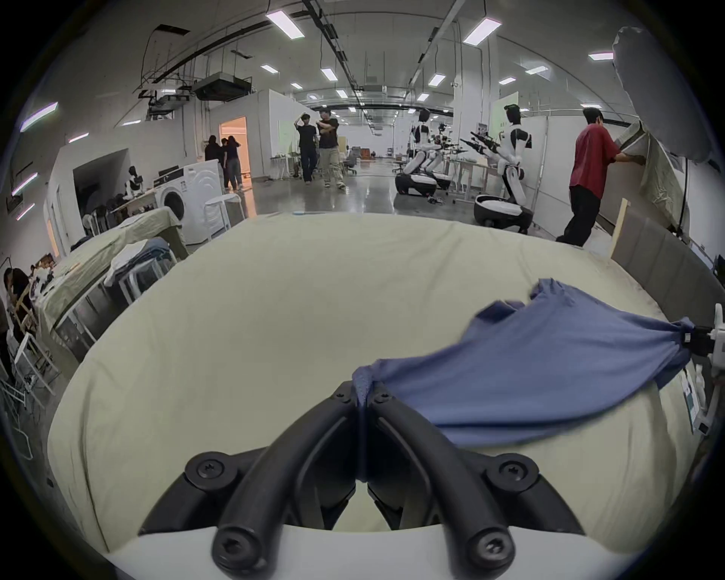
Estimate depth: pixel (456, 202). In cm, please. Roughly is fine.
327 centimeters
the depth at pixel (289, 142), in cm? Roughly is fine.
605 centimeters
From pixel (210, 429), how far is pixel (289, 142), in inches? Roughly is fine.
326 inches
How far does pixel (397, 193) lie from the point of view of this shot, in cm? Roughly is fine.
365 centimeters
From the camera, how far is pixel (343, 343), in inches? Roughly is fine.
11 inches
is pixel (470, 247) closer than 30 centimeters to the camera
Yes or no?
no
